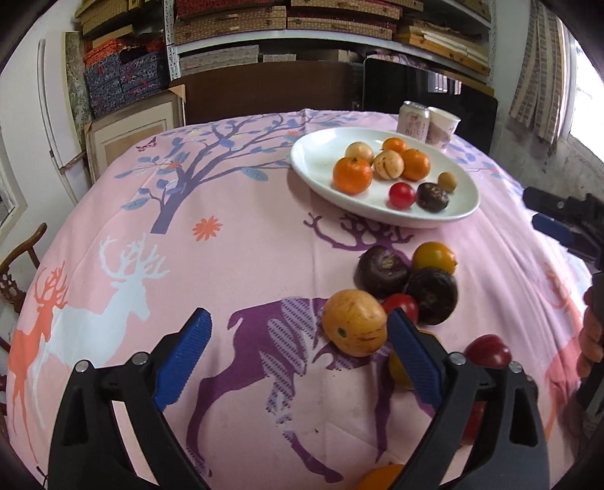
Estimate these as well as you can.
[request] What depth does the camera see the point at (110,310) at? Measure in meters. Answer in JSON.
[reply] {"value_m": 0.148}
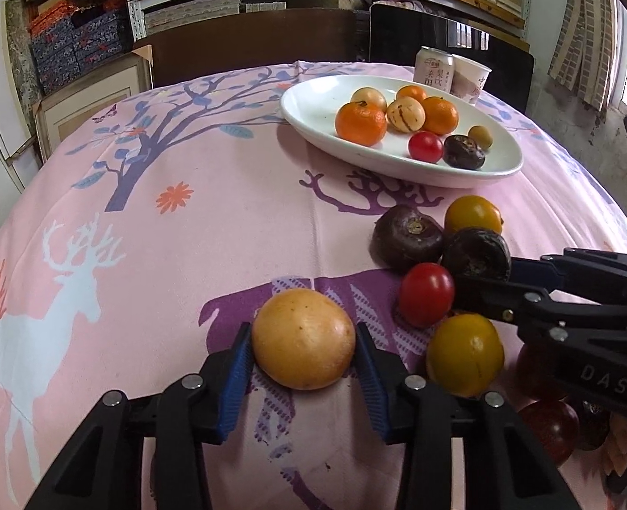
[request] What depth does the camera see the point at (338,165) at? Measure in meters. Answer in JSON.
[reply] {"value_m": 0.217}
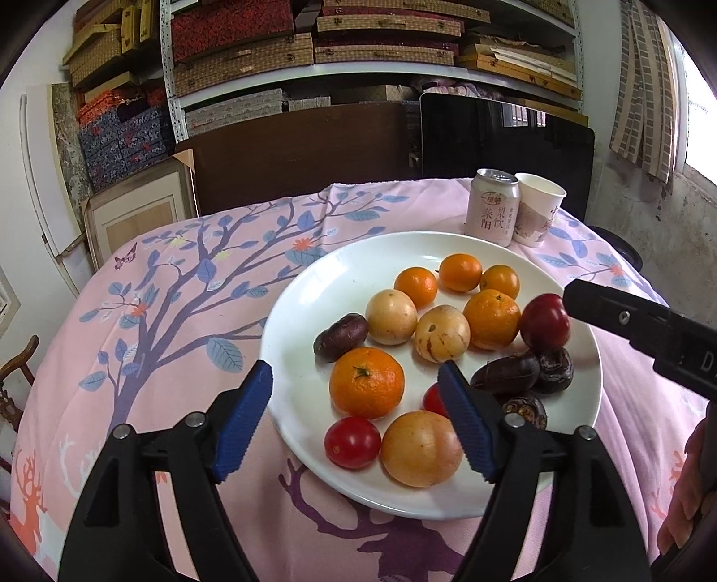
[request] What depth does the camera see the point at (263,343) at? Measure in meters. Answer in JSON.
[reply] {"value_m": 0.177}
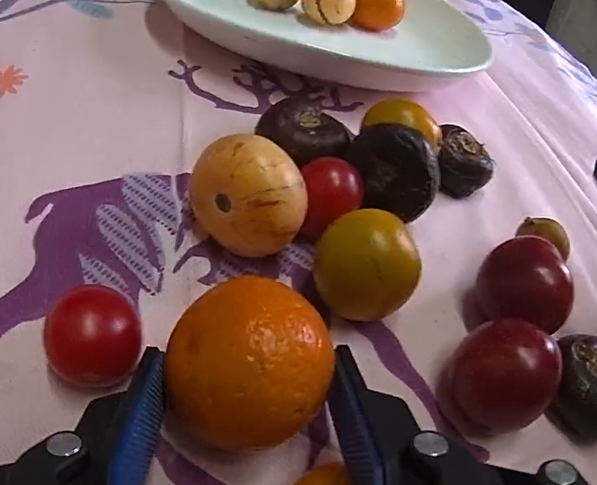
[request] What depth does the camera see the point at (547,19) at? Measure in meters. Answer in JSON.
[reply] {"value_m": 1.318}
